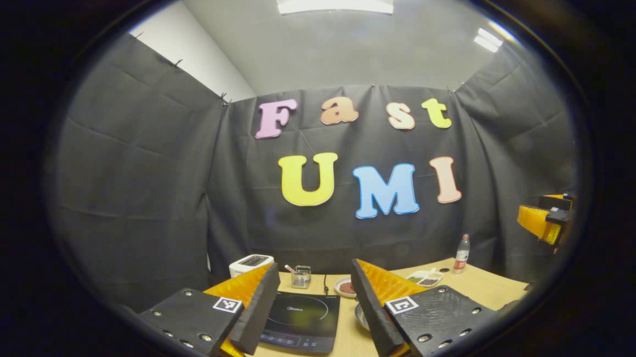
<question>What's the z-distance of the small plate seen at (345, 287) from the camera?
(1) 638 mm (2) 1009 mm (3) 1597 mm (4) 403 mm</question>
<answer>1</answer>
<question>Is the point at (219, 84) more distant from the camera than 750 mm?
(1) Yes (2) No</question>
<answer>1</answer>
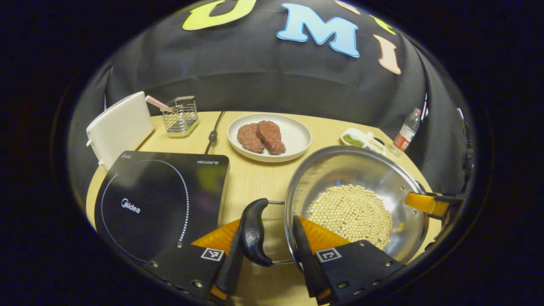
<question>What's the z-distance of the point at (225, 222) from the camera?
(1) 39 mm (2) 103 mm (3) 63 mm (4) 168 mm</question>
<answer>4</answer>
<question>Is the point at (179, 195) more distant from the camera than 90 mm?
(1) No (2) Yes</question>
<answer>2</answer>
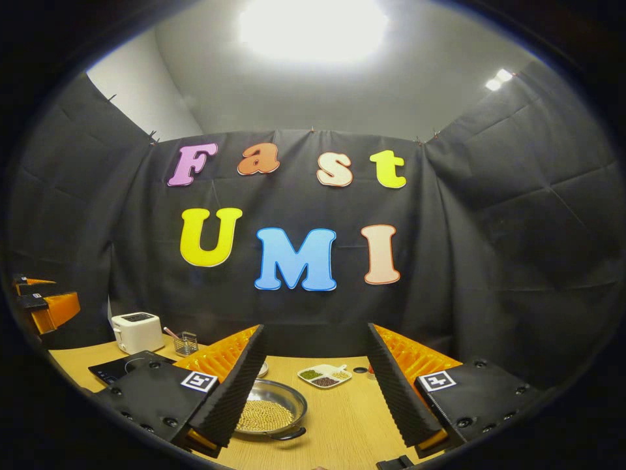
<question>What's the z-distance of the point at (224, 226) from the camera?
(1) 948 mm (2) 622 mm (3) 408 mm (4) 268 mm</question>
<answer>1</answer>
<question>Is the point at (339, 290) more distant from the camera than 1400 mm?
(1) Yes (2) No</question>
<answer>2</answer>
